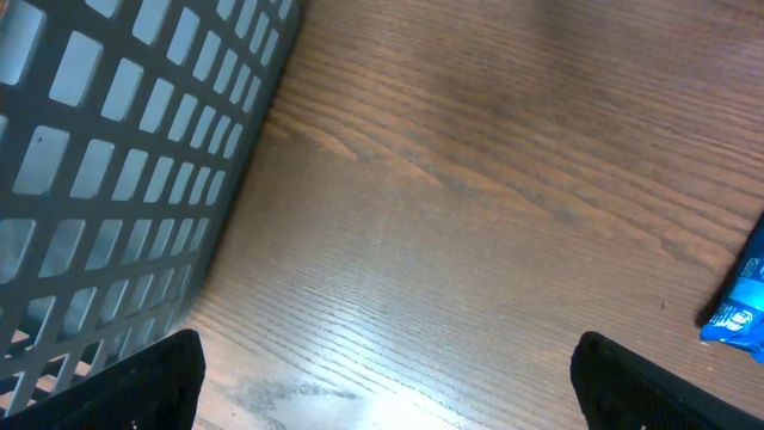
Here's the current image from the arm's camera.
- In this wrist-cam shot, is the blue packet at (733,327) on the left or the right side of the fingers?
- right
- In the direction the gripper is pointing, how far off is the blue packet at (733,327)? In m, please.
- 0.134 m
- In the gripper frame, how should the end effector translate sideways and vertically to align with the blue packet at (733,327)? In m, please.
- right by 0.242 m, down by 0.114 m
